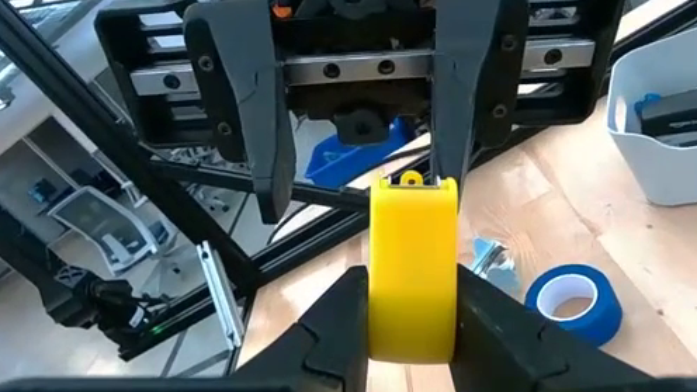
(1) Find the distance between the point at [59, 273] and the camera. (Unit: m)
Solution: approximately 0.677 m
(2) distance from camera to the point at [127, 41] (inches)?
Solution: approximately 6.9 in
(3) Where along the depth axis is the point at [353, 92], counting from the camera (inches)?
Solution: approximately 7.2 in
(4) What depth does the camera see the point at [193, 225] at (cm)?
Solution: approximately 62.9 cm
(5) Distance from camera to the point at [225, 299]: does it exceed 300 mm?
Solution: yes
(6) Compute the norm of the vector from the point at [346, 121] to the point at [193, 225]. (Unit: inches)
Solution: approximately 19.4 in
